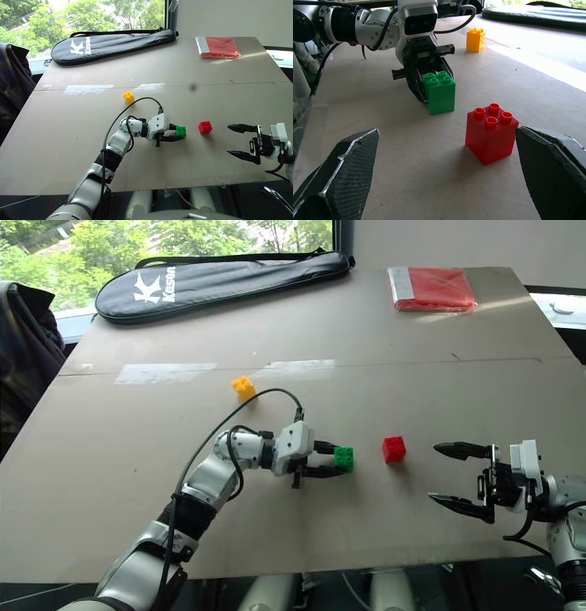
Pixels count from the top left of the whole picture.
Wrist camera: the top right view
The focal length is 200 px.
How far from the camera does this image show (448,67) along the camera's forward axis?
0.288 m

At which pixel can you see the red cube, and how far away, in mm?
(491, 133), 156 mm

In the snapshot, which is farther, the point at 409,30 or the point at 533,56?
the point at 533,56

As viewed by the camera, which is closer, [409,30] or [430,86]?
[430,86]

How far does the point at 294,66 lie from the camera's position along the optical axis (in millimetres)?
754

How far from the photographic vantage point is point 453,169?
0.169 meters

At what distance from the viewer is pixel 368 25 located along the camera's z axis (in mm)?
327

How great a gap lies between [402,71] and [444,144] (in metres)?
0.146

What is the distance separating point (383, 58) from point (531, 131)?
36.6 centimetres

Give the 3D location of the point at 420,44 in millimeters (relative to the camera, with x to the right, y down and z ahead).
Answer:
(-27, -92, 278)

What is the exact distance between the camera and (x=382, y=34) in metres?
0.329

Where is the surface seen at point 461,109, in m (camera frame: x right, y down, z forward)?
(0.026, 0.000, 0.244)

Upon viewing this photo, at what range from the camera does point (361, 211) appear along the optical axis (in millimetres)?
75

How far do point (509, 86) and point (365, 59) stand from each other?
28.2 centimetres

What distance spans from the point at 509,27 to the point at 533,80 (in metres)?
0.352

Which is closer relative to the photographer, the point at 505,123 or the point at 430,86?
the point at 505,123

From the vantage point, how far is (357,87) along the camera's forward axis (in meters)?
0.299

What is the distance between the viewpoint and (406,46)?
0.282 m
